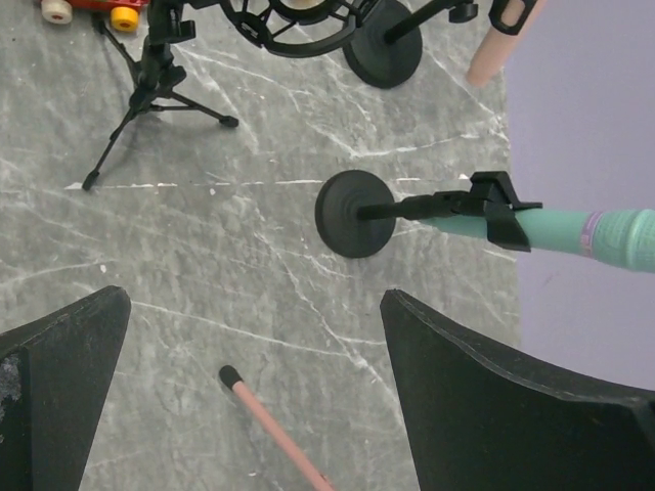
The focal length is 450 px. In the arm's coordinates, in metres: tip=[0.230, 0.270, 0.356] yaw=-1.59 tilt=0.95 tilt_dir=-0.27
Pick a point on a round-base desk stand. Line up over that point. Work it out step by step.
Round-base desk stand: at (358, 210)
Going straight down, the gripper lands at: (159, 272)
Offset right in the image: about 0.234 m
Offset up in the image: about 0.074 m
Image right, in the arm's axes = (cos(yaw), sin(yaw)) = (cos(-1.59), sin(-1.59)) = (-0.019, -1.000)
Image up, in the arm's axes = (-sin(yaw), cos(yaw)) = (1.000, -0.019)
Move = offset right * image right + offset up * image up = 0.234 * (-0.019, -1.000) + 0.074 * (1.000, -0.019) = (0.070, -0.235) m
New position = tip + move = (0.230, 0.270) + (0.070, -0.235) = (0.300, 0.035) m
Length of the move = sqrt(0.070^2 + (-0.235)^2) = 0.245 m
Lined up already (within 0.02 m)? 0.245 >= 0.02, so no
